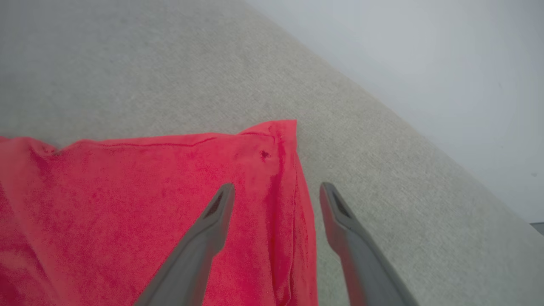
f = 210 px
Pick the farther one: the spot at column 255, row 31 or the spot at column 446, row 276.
the spot at column 255, row 31
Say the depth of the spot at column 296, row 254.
0.17 meters
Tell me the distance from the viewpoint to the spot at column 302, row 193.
0.19 meters
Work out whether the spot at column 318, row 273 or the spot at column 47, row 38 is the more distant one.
the spot at column 47, row 38
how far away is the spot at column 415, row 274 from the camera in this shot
0.18 meters
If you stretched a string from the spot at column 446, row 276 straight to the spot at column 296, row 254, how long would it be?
0.14 meters
